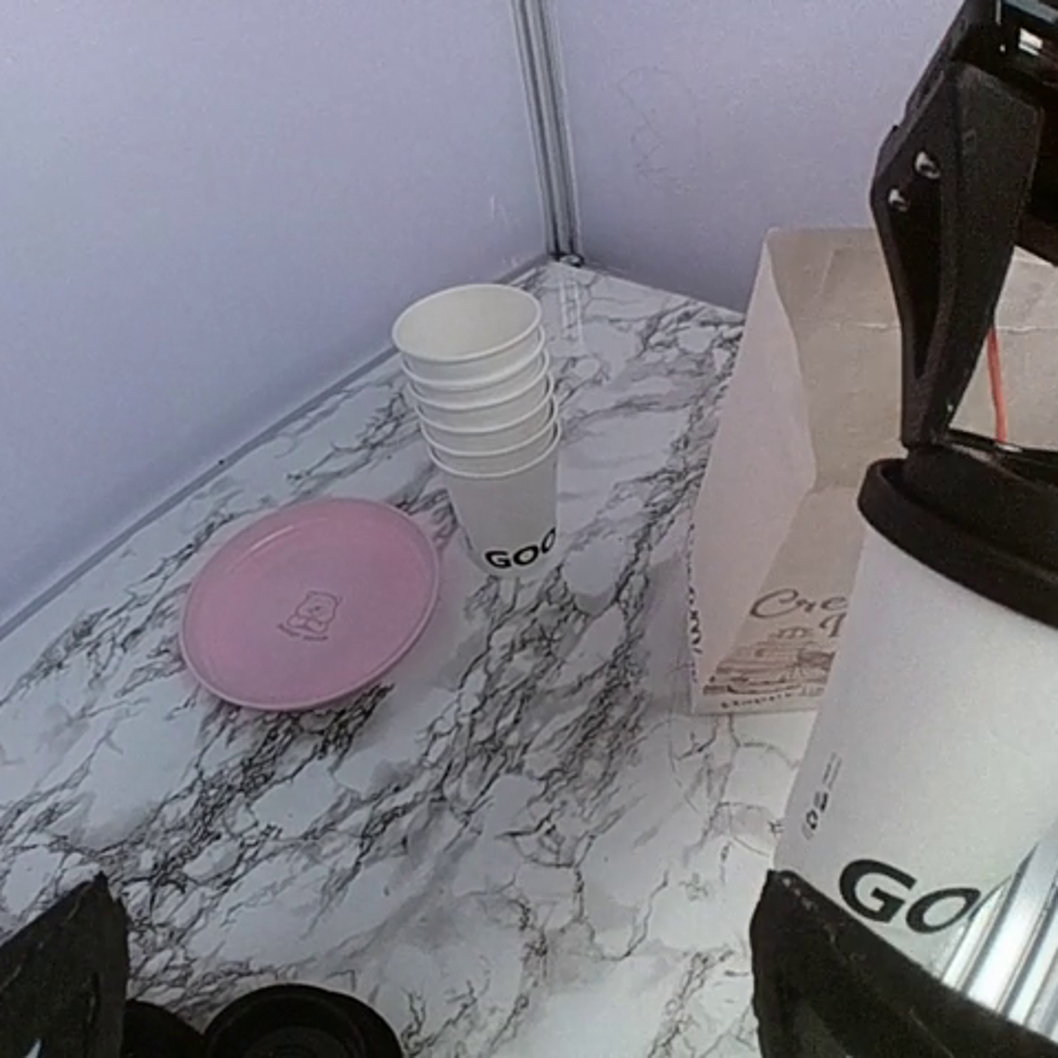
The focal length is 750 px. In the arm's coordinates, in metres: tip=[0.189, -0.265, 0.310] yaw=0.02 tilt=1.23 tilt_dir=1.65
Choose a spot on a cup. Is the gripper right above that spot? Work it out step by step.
Cup: at (508, 512)
Going straight down, the gripper lands: below the picture
Error right in the picture ≈ 0.010 m
Error up in the picture ≈ 0.329 m
Picture right, in the arm's axes = (cos(yaw), sin(yaw)) = (cos(0.02), sin(0.02)) = (1.000, 0.020)
Picture up, in the arm's axes = (-sin(yaw), cos(yaw)) = (-0.020, 1.000)
Move = error right × picture right + error up × picture up = 0.010 × (1.000, 0.020) + 0.329 × (-0.020, 1.000) = (0.003, 0.329) m
Goal = tip + move = (0.189, -0.265) + (0.003, 0.329) = (0.192, 0.064) m
Length of the move = √(0.003² + 0.329²) = 0.329 m
Lined up (within 0.02 m)? 0.329 ≥ 0.02, so no
